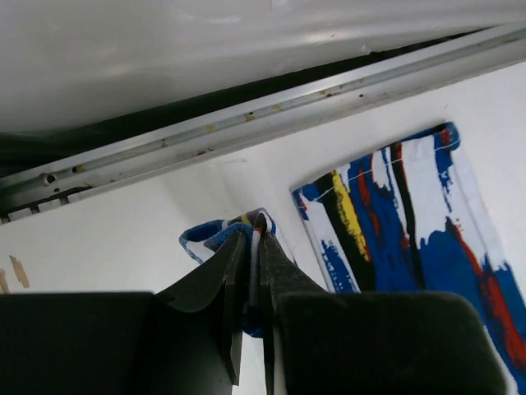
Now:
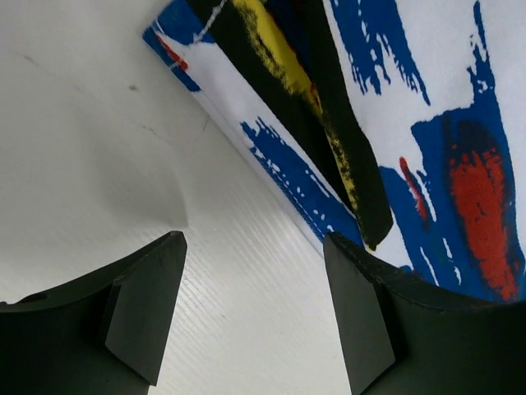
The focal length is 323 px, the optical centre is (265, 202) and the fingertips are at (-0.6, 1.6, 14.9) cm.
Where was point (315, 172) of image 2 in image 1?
[352, 278]
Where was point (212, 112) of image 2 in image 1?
[309, 231]
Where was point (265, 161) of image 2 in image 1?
[327, 262]
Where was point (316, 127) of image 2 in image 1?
[358, 253]
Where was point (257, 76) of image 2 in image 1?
[336, 221]
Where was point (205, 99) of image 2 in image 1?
[309, 225]
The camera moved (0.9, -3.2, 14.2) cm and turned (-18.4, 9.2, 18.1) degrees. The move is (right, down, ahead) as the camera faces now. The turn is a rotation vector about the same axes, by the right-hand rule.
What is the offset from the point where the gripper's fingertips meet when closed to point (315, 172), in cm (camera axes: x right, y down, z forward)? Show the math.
In image 1: (352, 278)
Lens distortion: small
With the camera's turn undone = (352, 278) rotated by (18.4, -9.2, -18.1) degrees = (300, 152)
Shift in y = 152 - 172 = -20 px
Pixels from centre = 152 - 202 = -50 px
Depth = (focal length * move down - pixels from centre * move ahead) / shift = (323 * (-3.2) - (-50) * 14.2) / (-20) = (-1033.6 - (-710)) / (-20) = -323.6 / (-20) = 16.2 cm
Right of the camera = (x - centre x) * depth / focal length = (315 - 265) * 16.2 / 323 = 2.5 cm
Down from the camera = (y - centre y) * depth / focal length = (172 - 202) * 16.2 / 323 = -1.5 cm
From the fingertips = (right, down, depth) - fingertips = (2.5, -1.5, 16.2) - (-0.6, 1.6, 14.9) = (3.1, -3.1, 1.3) cm
Between the fingers? no
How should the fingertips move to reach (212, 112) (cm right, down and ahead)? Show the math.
In image 1: (309, 231)
Lens distortion: small
With the camera's turn undone = (309, 231) rotated by (18.4, -9.2, -18.1) degrees = (248, 120)
Shift in x = 248 - 212 = 36 px
Pixels from centre = 248 - 265 = -17 px
Depth = (focal length * move right - pixels from centre * move ahead) / shift = (323 * 0.9 - (-17) * 14.2) / 36 = (290.7 - (-241.4)) / 36 = 532.1 / 36 = 14.8 cm
Right of the camera = (x - centre x) * depth / focal length = (212 - 265) * 14.8 / 323 = -2.4 cm
Down from the camera = (y - centre y) * depth / focal length = (112 - 202) * 14.8 / 323 = -4.1 cm
From the fingertips = (right, down, depth) - fingertips = (-2.4, -4.1, 14.8) - (-0.6, 1.6, 14.9) = (-1.8, -5.7, -0.1) cm
Between the fingers? no
